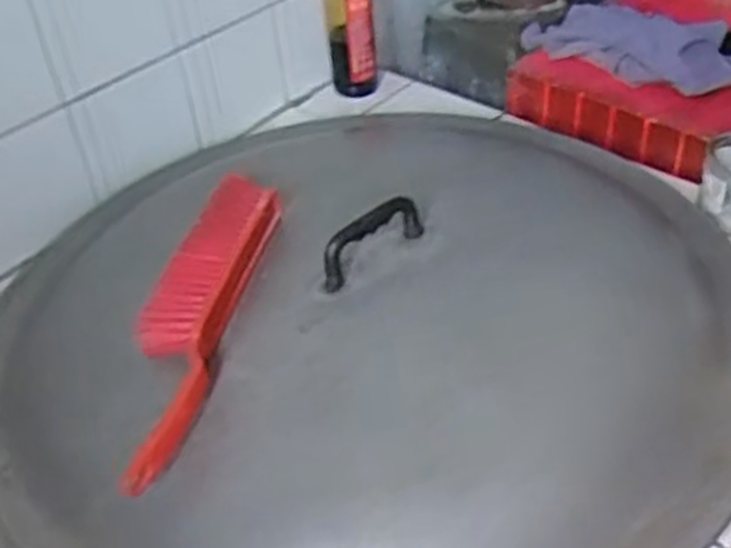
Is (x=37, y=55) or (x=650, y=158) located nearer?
(x=37, y=55)

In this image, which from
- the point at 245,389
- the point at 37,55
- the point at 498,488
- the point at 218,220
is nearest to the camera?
the point at 498,488

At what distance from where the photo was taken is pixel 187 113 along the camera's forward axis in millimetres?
1116

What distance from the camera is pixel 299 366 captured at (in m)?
0.739

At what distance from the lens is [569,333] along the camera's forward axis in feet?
2.552

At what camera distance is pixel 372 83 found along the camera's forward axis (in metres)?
1.253

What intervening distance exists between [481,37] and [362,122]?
29.0cm

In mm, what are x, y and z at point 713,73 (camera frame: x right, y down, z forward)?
(436, -251, 1103)

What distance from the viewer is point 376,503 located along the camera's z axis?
65.5 cm

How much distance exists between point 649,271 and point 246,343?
1.245 feet

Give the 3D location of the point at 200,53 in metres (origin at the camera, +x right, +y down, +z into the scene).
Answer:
(-0.181, -0.250, 1.090)

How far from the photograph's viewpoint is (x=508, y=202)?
2.884 ft

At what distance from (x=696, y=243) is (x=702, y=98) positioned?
291 millimetres

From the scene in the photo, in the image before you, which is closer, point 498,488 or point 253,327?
point 498,488

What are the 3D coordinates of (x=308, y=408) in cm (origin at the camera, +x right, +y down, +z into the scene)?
(-4.0, 10.4, 70.9)

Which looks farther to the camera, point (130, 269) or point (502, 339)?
point (130, 269)

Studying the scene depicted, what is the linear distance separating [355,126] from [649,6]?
0.511 m

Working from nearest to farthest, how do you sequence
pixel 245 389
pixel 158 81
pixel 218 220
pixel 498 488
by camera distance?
1. pixel 498 488
2. pixel 245 389
3. pixel 218 220
4. pixel 158 81

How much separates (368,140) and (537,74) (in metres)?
0.274

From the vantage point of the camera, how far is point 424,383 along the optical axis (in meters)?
0.720

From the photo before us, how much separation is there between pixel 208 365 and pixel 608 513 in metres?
0.325

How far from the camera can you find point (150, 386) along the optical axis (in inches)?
28.83

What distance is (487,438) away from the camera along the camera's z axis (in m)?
0.685
